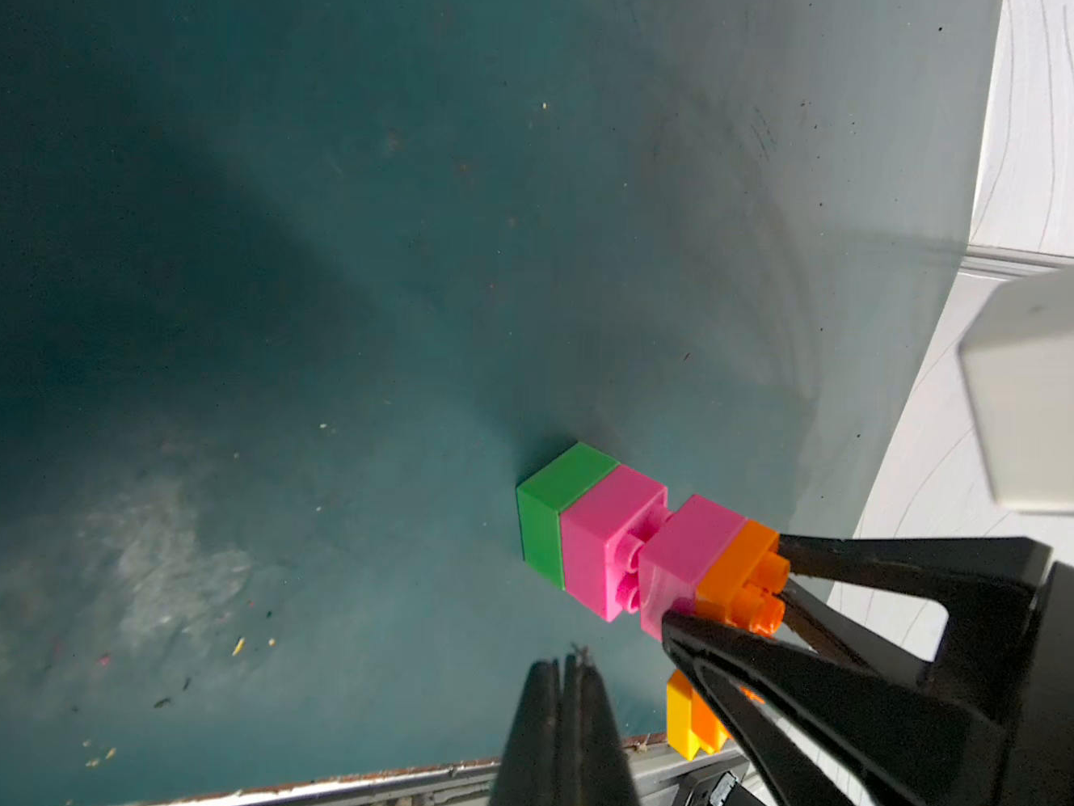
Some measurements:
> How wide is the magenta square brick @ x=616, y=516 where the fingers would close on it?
2.4 cm
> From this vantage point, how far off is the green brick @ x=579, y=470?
18.1 cm
